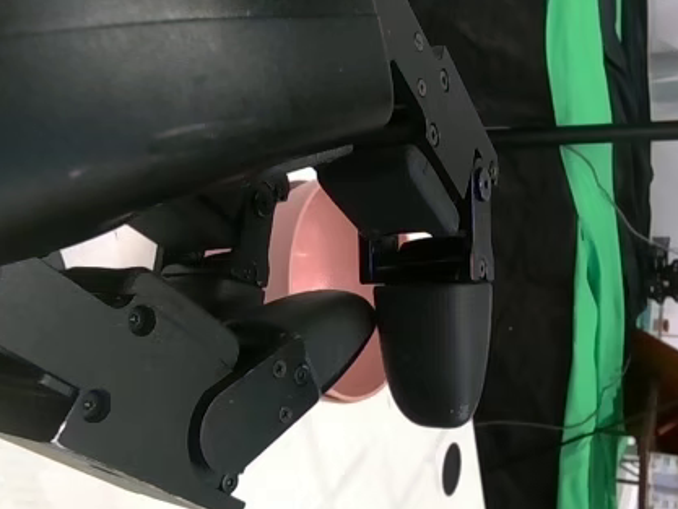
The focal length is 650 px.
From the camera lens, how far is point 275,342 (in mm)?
116

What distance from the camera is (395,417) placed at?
57.6 centimetres

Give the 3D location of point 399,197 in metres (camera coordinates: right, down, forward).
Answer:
(0.012, -0.011, 0.127)

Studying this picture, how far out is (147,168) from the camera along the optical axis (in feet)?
0.234

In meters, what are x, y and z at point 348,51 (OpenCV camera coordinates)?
(0.002, -0.028, 0.091)

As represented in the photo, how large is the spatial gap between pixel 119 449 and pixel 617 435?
1063 millimetres

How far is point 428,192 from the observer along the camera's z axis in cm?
12.6

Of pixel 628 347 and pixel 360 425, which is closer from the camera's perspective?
pixel 360 425

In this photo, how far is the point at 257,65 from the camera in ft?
0.262

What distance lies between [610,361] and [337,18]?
3.281ft

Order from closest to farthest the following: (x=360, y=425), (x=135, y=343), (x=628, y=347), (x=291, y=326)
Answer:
(x=135, y=343)
(x=291, y=326)
(x=360, y=425)
(x=628, y=347)

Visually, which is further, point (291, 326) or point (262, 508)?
point (262, 508)

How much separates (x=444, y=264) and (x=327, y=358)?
3.4 centimetres

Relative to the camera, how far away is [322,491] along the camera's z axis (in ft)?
1.528

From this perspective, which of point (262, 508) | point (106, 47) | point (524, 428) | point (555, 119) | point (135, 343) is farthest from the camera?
point (524, 428)

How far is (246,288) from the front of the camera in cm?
14.7

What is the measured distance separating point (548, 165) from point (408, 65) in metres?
0.748

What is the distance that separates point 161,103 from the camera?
2.80 inches

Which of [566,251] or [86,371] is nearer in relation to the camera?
[86,371]

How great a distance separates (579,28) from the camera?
78.4 centimetres

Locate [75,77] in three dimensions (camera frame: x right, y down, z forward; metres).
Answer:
(-0.025, -0.017, 0.065)

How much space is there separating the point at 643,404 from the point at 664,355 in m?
0.096

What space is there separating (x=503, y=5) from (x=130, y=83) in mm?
779
